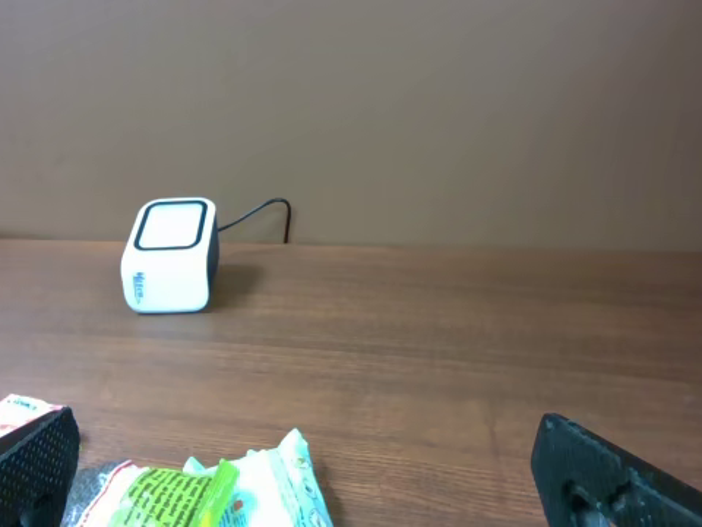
**How far is the white-teal pack located at (280, 483) from where the picture was taken, in cm?**
Roughly 26.3cm

**How far does point (116, 154) lie from the point of view of this shot, in cm?**
Roughly 60.5cm

**Camera distance of point (357, 145), in cm?**
Roughly 58.4cm

**Find the distance between point (325, 186) and the camera. [cm]**
Roughly 60.9cm

**Does point (217, 303) lie beyond 20cm of the camera?**
Yes

**Not the pixel distance, the real one: how far is the white-teal pack located at (280, 483) from point (187, 494), in cm?**
Roughly 5.1cm

**For this image, determine the depth of point (187, 494). [cm]**
Roughly 23.9cm

**Tell me whether point (493, 174) is closer to the camera than point (256, 431).**
No

